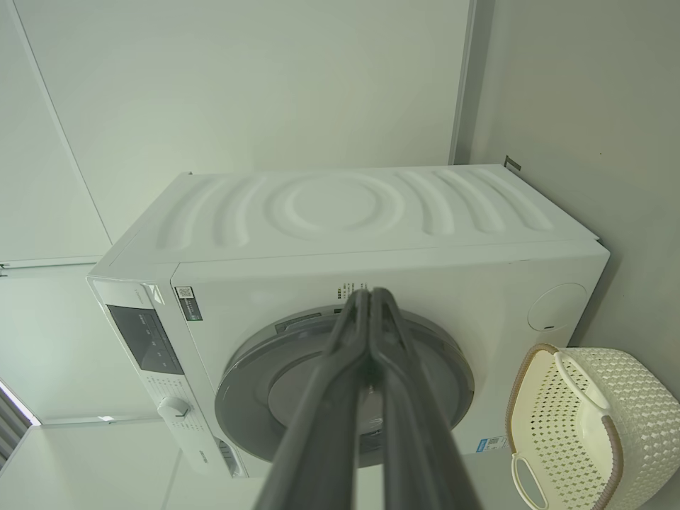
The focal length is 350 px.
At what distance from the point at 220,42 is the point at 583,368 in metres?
1.018

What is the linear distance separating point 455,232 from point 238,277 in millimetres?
344

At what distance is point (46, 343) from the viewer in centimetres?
130.2

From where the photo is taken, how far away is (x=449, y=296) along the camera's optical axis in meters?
0.527

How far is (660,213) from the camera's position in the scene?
42.8 cm

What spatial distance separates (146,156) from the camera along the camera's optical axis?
1.000m

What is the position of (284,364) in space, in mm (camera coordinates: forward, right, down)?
(575, -88, 177)

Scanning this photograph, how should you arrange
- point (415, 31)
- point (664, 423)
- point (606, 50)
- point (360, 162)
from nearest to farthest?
point (664, 423), point (606, 50), point (415, 31), point (360, 162)

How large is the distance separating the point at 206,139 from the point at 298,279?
2.196 feet

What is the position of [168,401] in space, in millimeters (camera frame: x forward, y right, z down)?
(637, -298, 257)

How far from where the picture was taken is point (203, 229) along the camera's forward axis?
1.912 feet

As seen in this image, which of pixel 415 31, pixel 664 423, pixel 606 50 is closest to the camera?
pixel 664 423

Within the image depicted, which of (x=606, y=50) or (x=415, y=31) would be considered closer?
(x=606, y=50)

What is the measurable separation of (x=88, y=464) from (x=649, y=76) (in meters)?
1.993

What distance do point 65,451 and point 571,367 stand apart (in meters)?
1.814

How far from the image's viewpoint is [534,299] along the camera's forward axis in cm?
53.7

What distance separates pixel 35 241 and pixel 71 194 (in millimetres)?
224

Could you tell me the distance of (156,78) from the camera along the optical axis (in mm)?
902

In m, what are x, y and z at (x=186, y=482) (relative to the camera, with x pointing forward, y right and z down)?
(1.292, -0.550, 0.821)

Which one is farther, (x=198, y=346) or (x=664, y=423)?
(x=198, y=346)

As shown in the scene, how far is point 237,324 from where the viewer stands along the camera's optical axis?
538mm

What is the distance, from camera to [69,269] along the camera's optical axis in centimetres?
115.8
